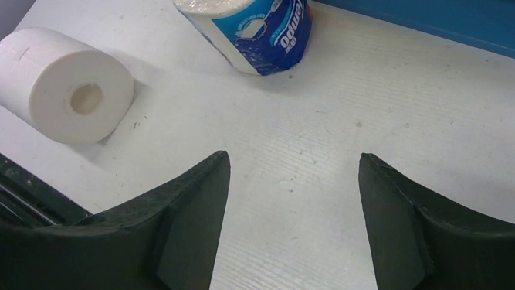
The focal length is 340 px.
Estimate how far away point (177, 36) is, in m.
0.44
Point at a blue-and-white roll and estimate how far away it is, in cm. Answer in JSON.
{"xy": [245, 6], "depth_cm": 27.5}
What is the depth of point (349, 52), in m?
0.35
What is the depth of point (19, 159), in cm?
44.2
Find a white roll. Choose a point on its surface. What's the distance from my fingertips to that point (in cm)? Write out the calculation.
Where the fingertips would meet: pixel (293, 159), depth ≈ 14.9 cm
White roll: pixel (56, 83), depth ≈ 33.5 cm
Ahead = object depth - fingertip depth = 33.5 - 14.9 = 18.6 cm
Right of the fingertips ≈ -24.3 cm
Down from the fingertips ≈ -5.2 cm
Distance = sqrt(ahead^2 + right^2 + down^2) = sqrt(18.6^2 + (-24.3)^2 + (-5.2)^2) = 31.0 cm
